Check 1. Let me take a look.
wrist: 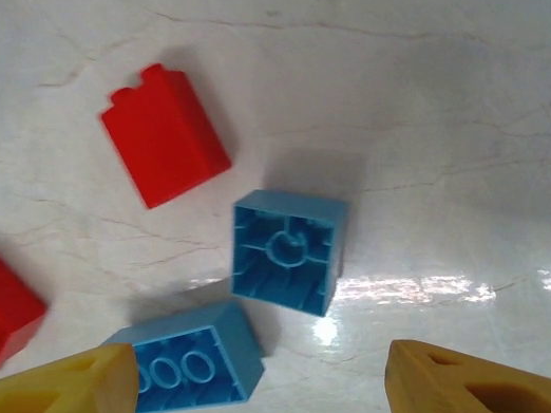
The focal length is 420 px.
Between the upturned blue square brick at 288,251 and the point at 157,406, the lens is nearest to the upturned blue square brick at 288,251.
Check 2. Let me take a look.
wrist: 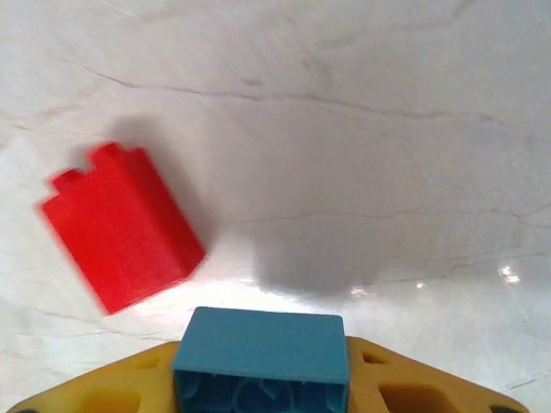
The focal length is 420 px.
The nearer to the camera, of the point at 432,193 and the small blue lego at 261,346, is the small blue lego at 261,346.
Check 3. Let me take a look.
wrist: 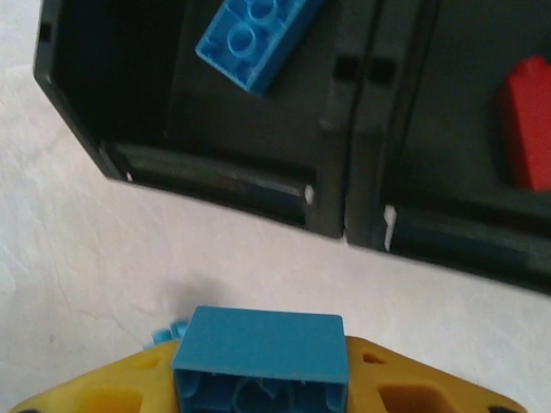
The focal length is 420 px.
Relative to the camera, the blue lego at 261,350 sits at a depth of 7.6 cm.
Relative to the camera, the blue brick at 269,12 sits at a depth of 18.1 cm.
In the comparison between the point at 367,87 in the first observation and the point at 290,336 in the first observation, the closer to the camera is the point at 367,87 in the first observation.
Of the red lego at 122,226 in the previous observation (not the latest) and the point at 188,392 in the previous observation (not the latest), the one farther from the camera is the red lego at 122,226 in the previous observation (not the latest).
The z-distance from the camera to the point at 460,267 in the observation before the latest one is 11.2 cm.
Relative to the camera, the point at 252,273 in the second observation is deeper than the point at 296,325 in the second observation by 3.9 cm.
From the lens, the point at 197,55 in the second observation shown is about 10.8 cm away.
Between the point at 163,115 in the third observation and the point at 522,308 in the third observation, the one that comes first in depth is the point at 522,308 in the third observation.
